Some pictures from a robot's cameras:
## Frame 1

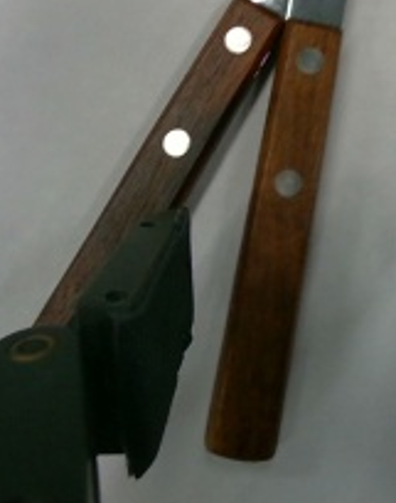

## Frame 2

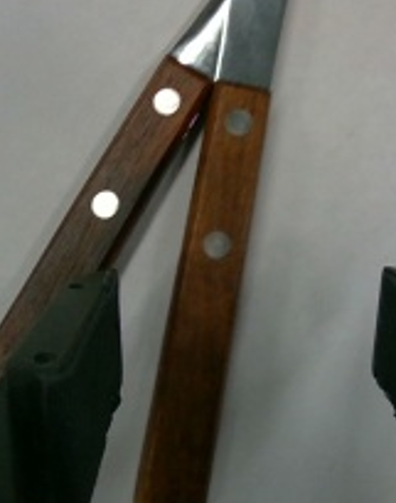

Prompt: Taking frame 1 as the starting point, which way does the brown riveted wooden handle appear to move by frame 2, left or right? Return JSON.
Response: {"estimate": "left"}

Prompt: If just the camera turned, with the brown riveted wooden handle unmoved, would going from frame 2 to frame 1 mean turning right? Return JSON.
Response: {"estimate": "no"}

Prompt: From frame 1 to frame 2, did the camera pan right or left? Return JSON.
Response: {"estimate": "right"}

